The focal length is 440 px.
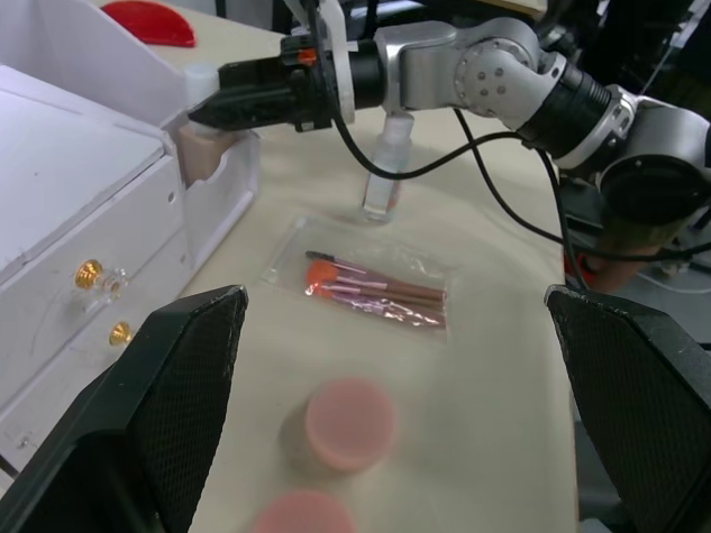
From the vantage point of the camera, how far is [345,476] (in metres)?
0.25

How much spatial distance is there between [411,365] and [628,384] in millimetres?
246

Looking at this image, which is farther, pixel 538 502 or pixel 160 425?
pixel 538 502

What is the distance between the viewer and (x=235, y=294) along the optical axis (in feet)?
0.31

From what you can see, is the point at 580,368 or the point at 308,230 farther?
the point at 308,230

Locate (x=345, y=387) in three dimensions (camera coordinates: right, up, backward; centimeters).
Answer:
(-0.7, -7.9, -28.7)

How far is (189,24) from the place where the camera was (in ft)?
2.29

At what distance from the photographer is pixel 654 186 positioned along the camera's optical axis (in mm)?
299

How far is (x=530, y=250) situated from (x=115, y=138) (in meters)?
0.35

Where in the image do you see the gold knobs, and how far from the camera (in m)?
(88, 275), 0.202 m

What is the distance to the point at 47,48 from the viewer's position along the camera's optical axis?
13.94 inches

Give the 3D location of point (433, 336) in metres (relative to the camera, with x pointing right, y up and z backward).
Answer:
(0.058, -0.052, -0.333)

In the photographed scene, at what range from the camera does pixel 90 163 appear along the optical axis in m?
0.23

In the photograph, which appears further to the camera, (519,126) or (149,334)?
(519,126)

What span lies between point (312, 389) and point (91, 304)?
0.467 feet

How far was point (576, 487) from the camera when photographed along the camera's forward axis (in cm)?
26.9

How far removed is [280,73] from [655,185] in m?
0.27

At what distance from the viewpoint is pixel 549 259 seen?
16.33 inches

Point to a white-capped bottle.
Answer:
(201, 83)
